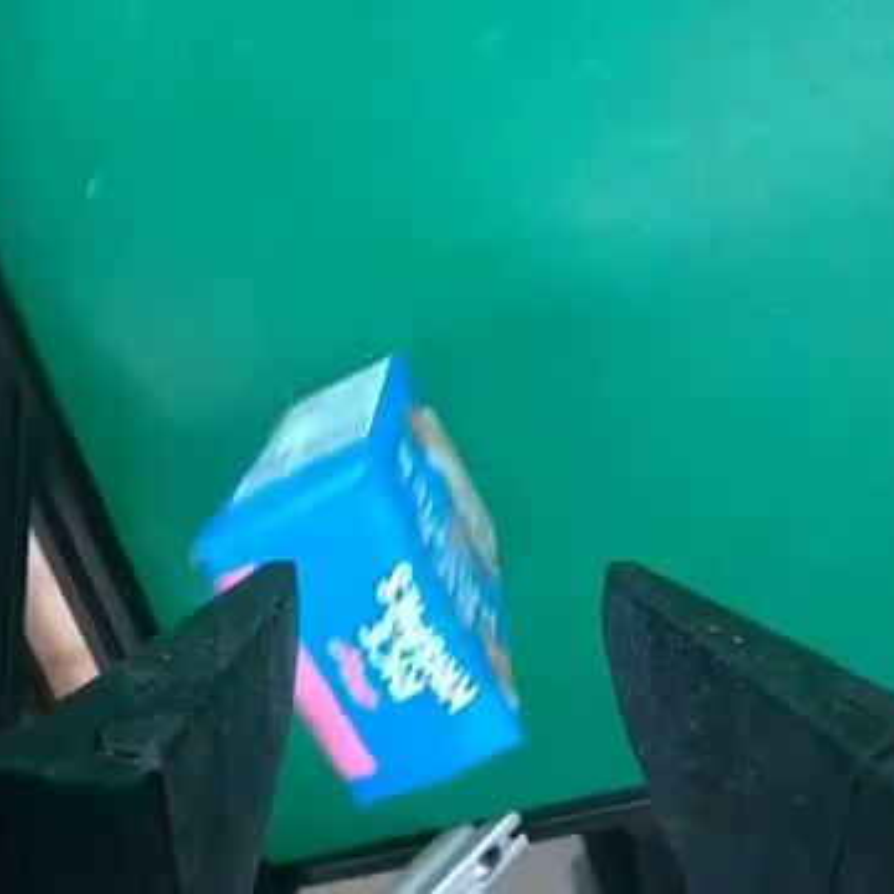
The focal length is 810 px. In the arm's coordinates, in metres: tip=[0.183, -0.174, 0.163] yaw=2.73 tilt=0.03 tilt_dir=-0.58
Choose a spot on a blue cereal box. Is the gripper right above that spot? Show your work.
Blue cereal box: pixel (353, 505)
Going straight down, the gripper lands at: (429, 339)
Offset right in the picture ≈ -0.016 m
Offset up in the picture ≈ -0.007 m
Picture right, in the arm's axes = (cos(yaw), sin(yaw)) = (cos(2.73), sin(2.73)) = (-0.916, 0.400)
Picture up, in the arm's axes = (-sin(yaw), cos(yaw)) = (-0.400, -0.916)
Move = offset right × picture right + offset up × picture up = -0.016 × (-0.916, 0.400) + (-0.007) × (-0.400, -0.916) = (0.017, 0.000) m
Target = tip + move = (0.183, -0.174) + (0.017, 0.000) = (0.200, -0.174) m
Distance to move = √(0.017² + 0.000²) = 0.017 m
Lined up (within 0.02 m)? 0.017 < 0.02, so yes
